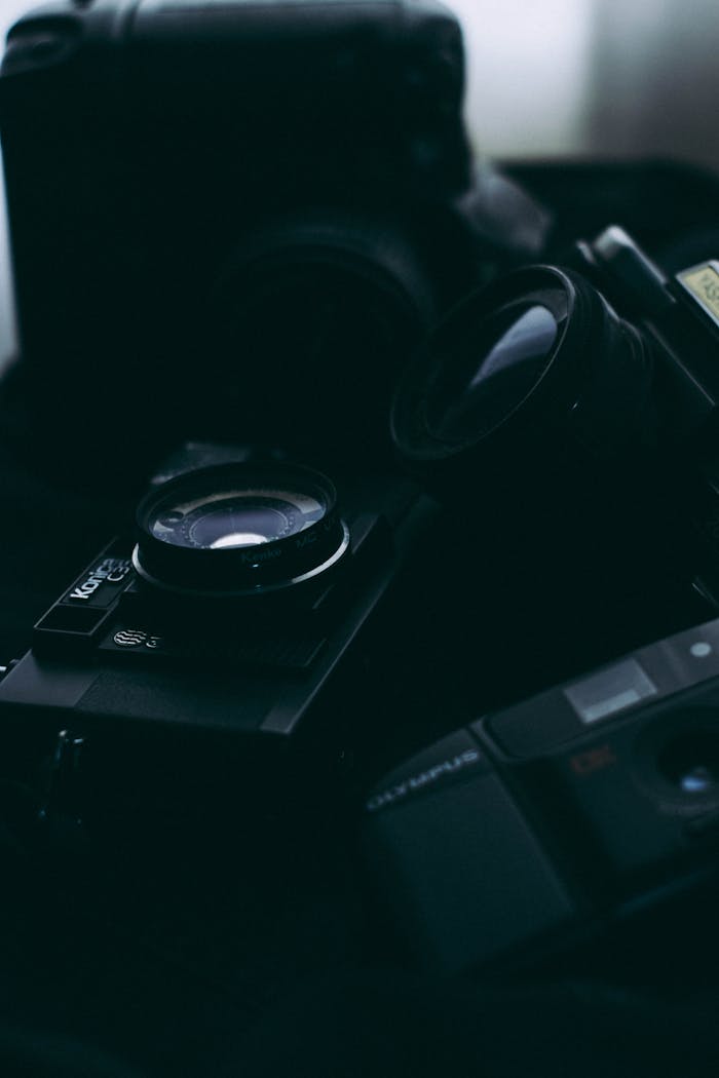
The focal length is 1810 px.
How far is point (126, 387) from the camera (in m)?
0.563
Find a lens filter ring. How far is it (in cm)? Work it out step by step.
Location: (238, 530)
Opposite edges: (137, 542), (340, 518)
Size in the image = √((340 - 137)² + (542 - 518)²) = 204 px
True size ≈ 4.9 cm
Distance from the camera = focal length × true size / size in the image = 1810 × 4.9 / 204 = 43.5 cm
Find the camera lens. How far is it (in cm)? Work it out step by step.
Location: (525, 381)
Opposite edges: (391, 419), (646, 344)
Size in the image = √((646 - 391)² + (419 - 344)²) = 266 px
True size ≈ 6.5 cm
Distance from the camera = focal length × true size / size in the image = 1810 × 6.5 / 266 = 44.2 cm
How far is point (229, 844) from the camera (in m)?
0.409
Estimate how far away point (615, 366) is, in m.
0.431
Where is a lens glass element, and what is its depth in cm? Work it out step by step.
Location: (234, 518)
Opposite edges: (150, 525), (325, 510)
Size in the image = √((325 - 150)² + (525 - 510)²) = 176 px
True size ≈ 4.3 cm
Distance from the camera = focal length × true size / size in the image = 1810 × 4.3 / 176 = 44.2 cm
